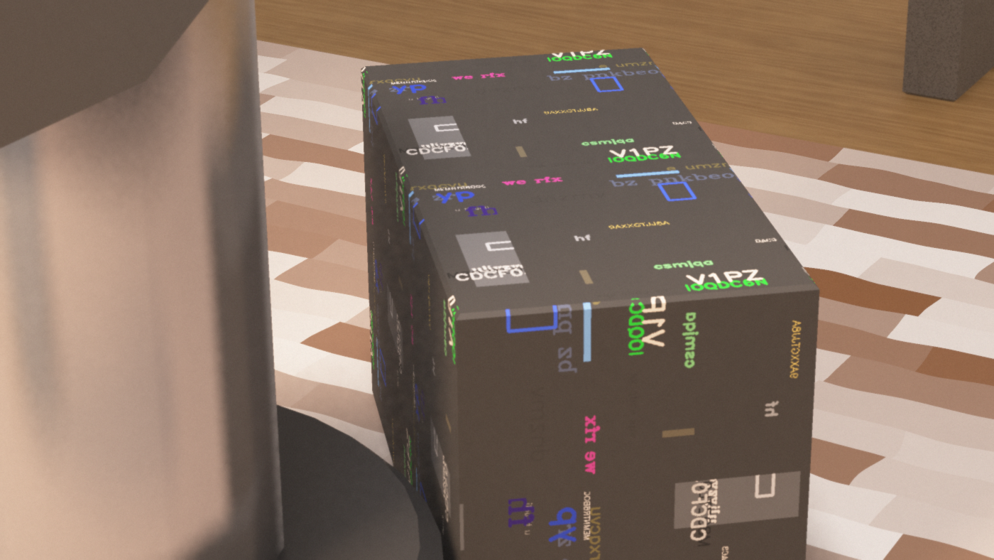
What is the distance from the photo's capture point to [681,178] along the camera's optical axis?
43.3 cm

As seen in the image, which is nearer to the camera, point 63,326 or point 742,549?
point 63,326

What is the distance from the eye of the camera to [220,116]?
347 mm

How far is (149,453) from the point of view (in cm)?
35.5

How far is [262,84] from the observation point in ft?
2.339

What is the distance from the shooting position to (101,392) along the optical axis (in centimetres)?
34.7

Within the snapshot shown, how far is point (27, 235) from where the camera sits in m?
0.333

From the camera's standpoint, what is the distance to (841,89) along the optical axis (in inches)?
103.62

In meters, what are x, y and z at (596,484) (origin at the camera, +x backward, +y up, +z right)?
(-0.398, -0.035, 0.017)

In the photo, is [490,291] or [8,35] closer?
[8,35]

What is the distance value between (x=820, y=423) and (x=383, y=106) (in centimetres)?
12.1

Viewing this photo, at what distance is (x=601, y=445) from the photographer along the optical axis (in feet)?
1.296

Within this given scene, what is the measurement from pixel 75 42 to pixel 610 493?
0.138 m

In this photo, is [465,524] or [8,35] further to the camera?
[465,524]

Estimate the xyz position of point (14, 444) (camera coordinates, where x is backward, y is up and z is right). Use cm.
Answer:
(-34.7, -2.4, -7.1)

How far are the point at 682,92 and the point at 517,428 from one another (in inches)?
88.95

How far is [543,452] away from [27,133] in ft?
0.394
